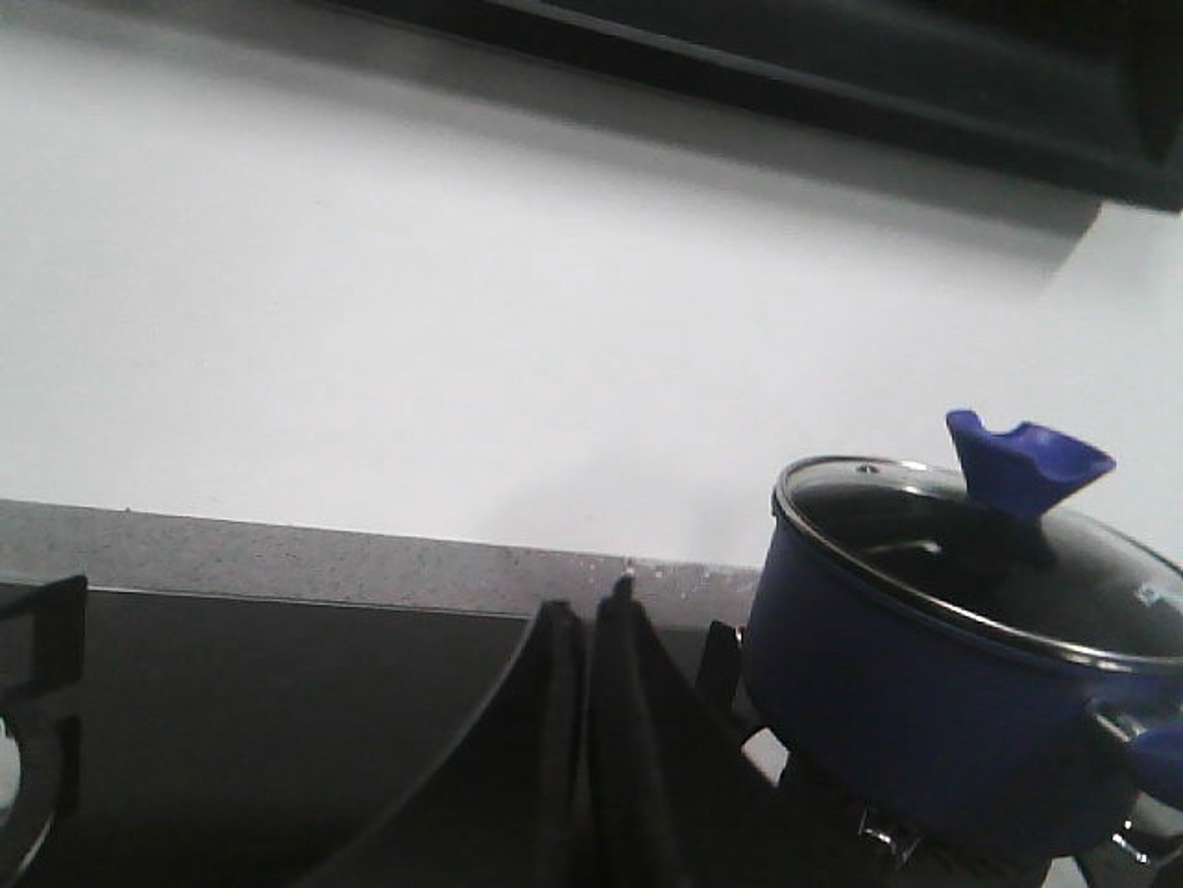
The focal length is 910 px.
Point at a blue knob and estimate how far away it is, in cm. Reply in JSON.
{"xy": [1021, 470], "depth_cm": 33.2}
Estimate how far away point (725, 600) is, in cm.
60.2
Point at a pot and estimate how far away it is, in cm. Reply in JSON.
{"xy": [963, 646], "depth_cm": 29.5}
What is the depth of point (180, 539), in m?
0.531
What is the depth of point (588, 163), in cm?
54.1
